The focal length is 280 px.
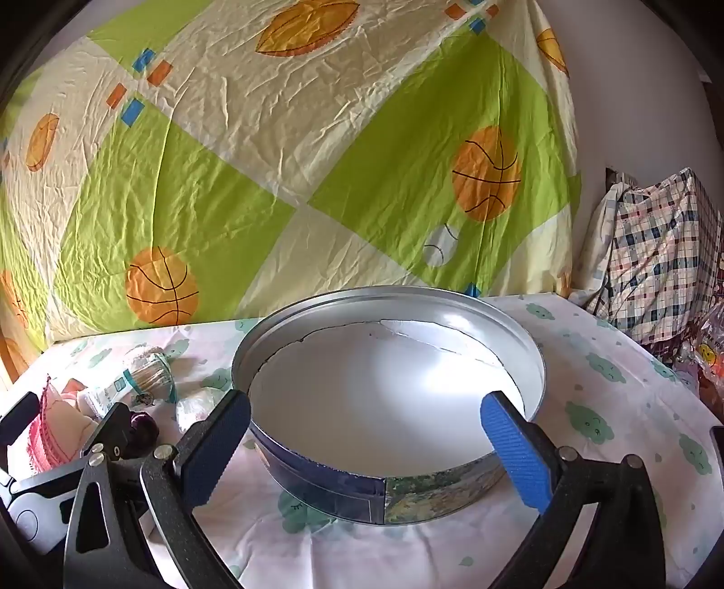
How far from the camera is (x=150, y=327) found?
392 mm

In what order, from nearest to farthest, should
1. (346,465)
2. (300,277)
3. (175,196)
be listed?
(346,465)
(175,196)
(300,277)

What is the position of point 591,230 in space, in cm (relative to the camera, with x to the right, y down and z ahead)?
(50.1, -18.0, 44.5)

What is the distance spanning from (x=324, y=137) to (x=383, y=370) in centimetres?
30.3

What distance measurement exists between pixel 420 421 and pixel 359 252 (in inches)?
10.80

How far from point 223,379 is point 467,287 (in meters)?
0.41

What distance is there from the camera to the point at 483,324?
0.30m

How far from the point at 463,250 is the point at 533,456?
412 millimetres

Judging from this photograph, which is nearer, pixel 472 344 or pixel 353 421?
pixel 353 421

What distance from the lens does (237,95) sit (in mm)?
259

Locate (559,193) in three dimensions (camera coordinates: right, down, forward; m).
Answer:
(0.343, -0.210, 0.370)

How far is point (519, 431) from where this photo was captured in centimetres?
7.3

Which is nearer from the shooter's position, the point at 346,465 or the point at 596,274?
the point at 346,465

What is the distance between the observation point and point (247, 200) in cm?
33.1

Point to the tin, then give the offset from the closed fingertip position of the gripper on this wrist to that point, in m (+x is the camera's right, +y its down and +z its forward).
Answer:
(457, 493), offset (0.052, 0.068, 0.000)

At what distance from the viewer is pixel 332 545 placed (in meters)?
0.13

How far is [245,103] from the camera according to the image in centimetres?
26.8

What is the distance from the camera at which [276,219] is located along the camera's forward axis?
35.7 cm
